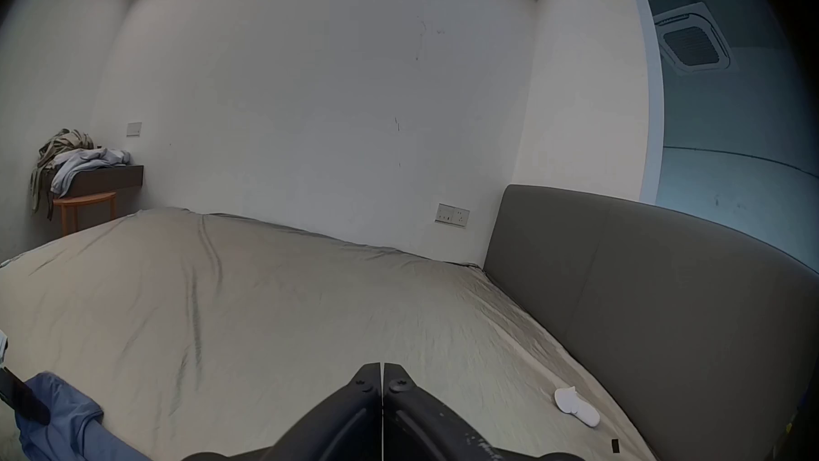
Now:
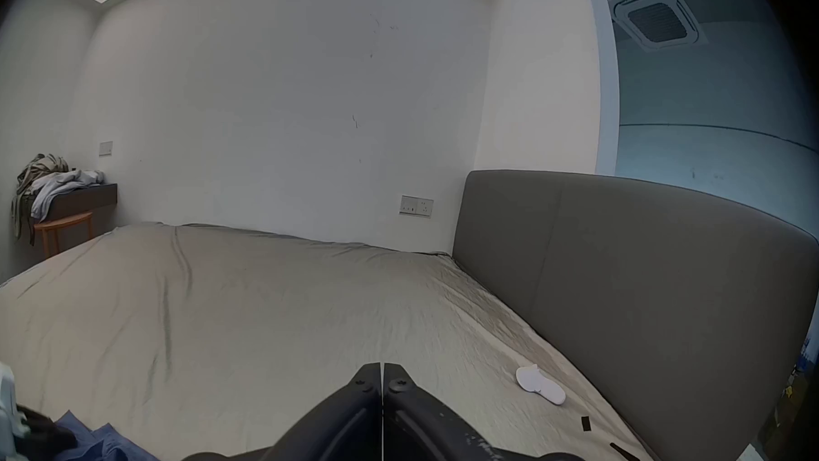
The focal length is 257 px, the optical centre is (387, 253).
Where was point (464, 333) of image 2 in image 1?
[503, 350]
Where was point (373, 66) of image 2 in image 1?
[418, 69]
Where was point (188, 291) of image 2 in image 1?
[219, 285]
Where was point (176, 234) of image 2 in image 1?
[203, 223]
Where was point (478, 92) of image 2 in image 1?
[521, 106]
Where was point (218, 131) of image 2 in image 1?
[254, 121]
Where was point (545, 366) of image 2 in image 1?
[579, 388]
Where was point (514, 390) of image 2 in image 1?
[553, 411]
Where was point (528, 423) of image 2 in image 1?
[566, 444]
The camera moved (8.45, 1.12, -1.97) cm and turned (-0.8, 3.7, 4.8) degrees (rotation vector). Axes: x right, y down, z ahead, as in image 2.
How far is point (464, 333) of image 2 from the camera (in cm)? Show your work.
Match in image 1: (503, 350)
Lens distortion: too large to triangulate
Estimated depth ≈ 67.9 cm
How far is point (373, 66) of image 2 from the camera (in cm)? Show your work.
Match in image 1: (418, 69)
Lens distortion: too large to triangulate
Estimated depth ≈ 112.2 cm
